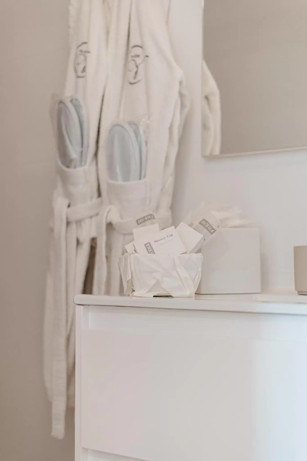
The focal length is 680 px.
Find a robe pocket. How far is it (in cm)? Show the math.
Pixel: (78, 182)
Edges: (57, 161), (94, 197)
Size in the image = √((94 − 57)² + (197 − 161)²) = 52 px
Actual size ≈ 12.4 cm
Depth = focal length × actual size / size in the image = 680 × 12.4 / 52 = 162.2 cm
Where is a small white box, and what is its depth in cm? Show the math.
Pixel: (231, 263)
Edges: (216, 294), (249, 228)
Size in the image = √((249 − 216)² + (294 − 228)²) = 74 px
Actual size ≈ 15.5 cm
Depth = focal length × actual size / size in the image = 680 × 15.5 / 74 = 142.4 cm
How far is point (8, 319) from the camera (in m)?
1.945
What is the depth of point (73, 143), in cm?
165.4
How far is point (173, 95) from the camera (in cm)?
162.7
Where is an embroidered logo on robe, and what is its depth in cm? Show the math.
Pixel: (135, 63)
Edges: (133, 84), (138, 44)
Size in the image = √((138 − 133)² + (84 − 44)²) = 40 px
Actual size ≈ 9.8 cm
Depth = focal length × actual size / size in the image = 680 × 9.8 / 40 = 166.6 cm
